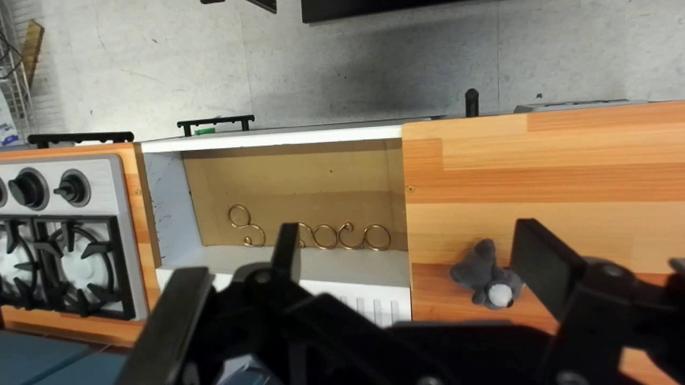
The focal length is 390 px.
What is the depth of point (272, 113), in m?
1.073
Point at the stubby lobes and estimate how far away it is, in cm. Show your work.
Position in the image: (486, 252)
Edge pixels: (467, 253), (512, 304)
Size in pixels = sqrt((512 - 467)^2 + (304 - 253)^2) = 68 px
Real size ≈ 5.8 cm
Depth = focal length * real size / size in pixels = 390 * 5.8 / 68 = 33.3 cm
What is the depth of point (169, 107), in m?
1.182
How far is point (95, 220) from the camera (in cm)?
50.5
